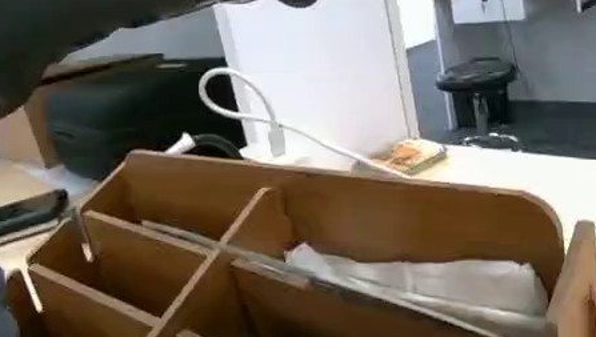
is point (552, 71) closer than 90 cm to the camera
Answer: no
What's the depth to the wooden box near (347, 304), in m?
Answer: approx. 0.15 m
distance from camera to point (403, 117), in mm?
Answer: approx. 552 mm
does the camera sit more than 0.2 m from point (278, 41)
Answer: yes
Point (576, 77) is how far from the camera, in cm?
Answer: approx. 210 cm
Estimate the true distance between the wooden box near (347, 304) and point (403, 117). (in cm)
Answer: approx. 43 cm
